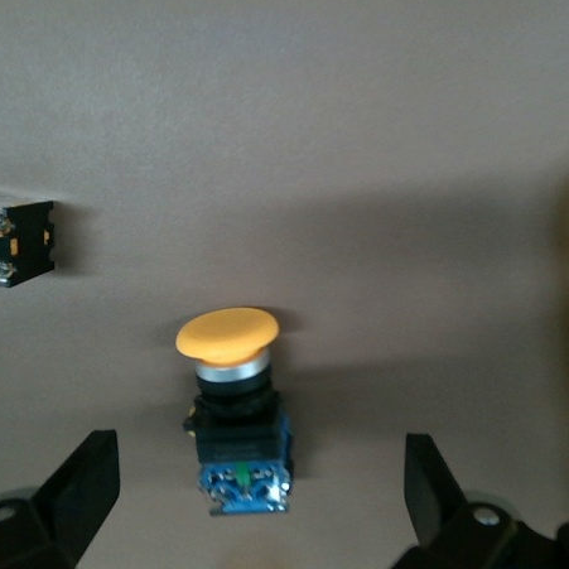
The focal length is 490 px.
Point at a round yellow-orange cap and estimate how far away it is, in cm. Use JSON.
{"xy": [225, 338], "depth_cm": 17.9}
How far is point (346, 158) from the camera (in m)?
0.189
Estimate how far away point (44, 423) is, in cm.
21.6
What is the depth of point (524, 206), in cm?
18.9
